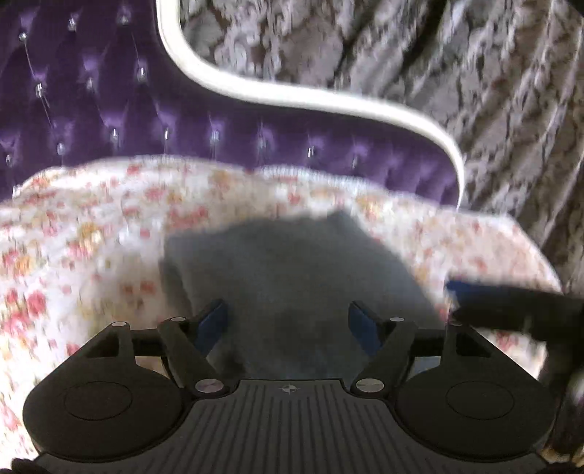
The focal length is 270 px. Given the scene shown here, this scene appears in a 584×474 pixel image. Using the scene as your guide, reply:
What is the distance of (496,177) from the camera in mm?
638

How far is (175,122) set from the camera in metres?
0.406

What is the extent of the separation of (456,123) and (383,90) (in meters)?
0.240

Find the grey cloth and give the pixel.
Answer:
[292,270]

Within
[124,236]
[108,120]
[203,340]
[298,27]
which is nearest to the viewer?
[203,340]

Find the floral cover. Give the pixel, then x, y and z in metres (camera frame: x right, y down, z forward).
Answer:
[91,233], at (-0.199, -0.009, 0.221)

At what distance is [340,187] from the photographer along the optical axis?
1.544 ft

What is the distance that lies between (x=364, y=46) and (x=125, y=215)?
499 millimetres

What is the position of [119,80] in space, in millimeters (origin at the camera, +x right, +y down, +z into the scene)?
(-281, -271, 324)

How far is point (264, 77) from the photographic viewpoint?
1.509 feet

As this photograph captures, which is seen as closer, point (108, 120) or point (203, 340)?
point (203, 340)

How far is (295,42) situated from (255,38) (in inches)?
3.38

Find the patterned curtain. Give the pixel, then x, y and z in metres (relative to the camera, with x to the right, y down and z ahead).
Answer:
(475, 73), at (0.446, -0.407, 0.436)

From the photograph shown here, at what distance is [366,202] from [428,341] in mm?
394

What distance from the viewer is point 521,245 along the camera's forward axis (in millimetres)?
566

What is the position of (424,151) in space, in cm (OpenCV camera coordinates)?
(30.9, -20.9, 53.8)

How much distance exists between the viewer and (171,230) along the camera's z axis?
26.5cm

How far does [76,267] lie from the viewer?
0.183 metres

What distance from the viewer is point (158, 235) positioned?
0.253 metres

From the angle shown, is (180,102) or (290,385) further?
(180,102)
